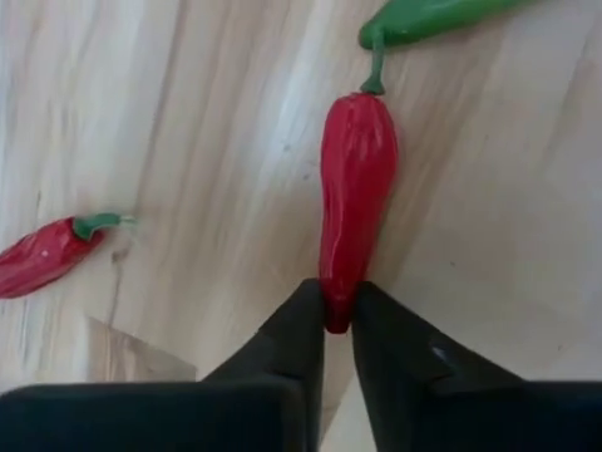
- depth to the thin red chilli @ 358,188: 92 mm.
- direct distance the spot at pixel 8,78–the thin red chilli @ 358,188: 107 mm.
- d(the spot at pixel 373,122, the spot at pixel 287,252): 40 mm.
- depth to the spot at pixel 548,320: 95 mm.
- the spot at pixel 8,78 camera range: 117 mm.
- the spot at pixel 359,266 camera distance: 98 mm.
